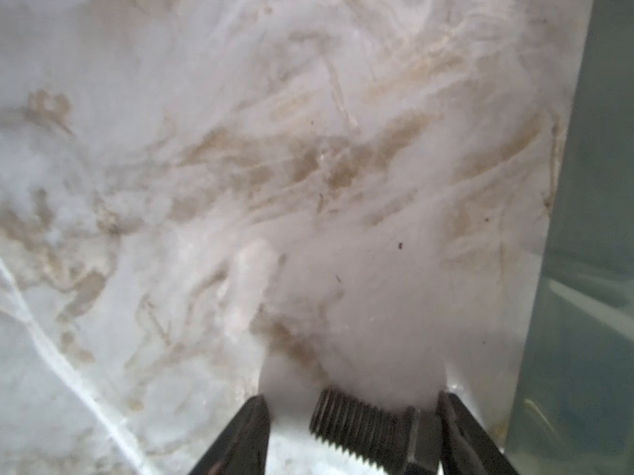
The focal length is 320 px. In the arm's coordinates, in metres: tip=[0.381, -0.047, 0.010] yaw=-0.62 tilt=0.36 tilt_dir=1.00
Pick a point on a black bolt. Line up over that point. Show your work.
Black bolt: at (368, 431)
Where the gripper would land: (352, 419)
Gap right in the picture ~ 0.005 m
Gap up in the picture ~ 0.002 m
Picture right, in the arm's axes = (cos(yaw), sin(yaw)) = (cos(-0.62), sin(-0.62)) = (0.814, -0.581)
Picture up, in the arm's axes = (-sin(yaw), cos(yaw)) = (0.581, 0.814)
Move = gap right * picture right + gap up * picture up = 0.005 * (0.814, -0.581) + 0.002 * (0.581, 0.814) = (0.005, -0.001) m
Target = tip + move = (0.381, -0.047) + (0.005, -0.001) = (0.386, -0.048) m
Distance to move = sqrt(0.005**2 + (-0.001)**2) = 0.005 m
Lined up before the move (within 0.02 m)? 0.005 < 0.02, so yes
